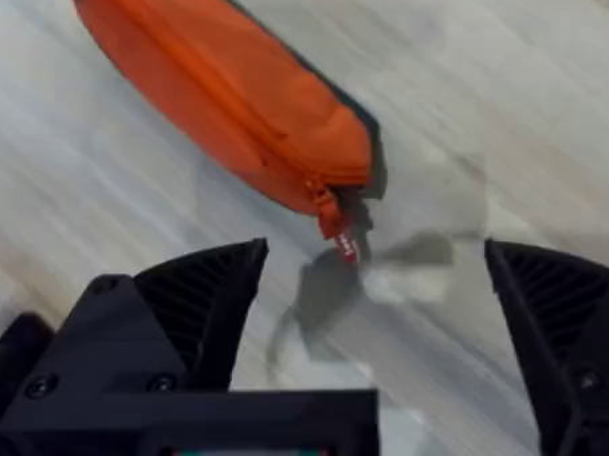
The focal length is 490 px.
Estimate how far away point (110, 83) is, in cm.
34.7
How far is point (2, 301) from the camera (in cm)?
35.3
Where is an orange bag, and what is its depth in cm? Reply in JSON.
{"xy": [268, 118], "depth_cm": 24.8}
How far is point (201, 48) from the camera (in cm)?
24.9
